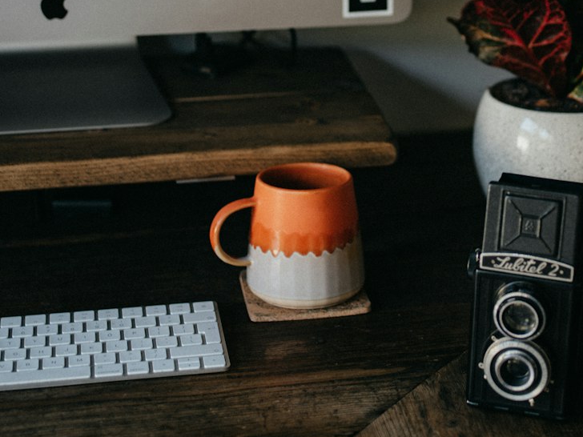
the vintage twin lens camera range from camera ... 1.12 metres.
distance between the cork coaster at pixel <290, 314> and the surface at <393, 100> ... 0.41 metres.
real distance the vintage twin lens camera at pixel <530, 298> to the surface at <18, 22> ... 0.49 metres.
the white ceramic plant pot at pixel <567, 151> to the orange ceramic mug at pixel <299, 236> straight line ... 0.24 metres.
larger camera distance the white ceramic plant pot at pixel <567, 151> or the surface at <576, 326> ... The white ceramic plant pot at pixel <567, 151>.
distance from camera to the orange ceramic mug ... 1.21 metres.
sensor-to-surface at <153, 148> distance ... 1.30 metres.
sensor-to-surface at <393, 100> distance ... 1.61 metres.
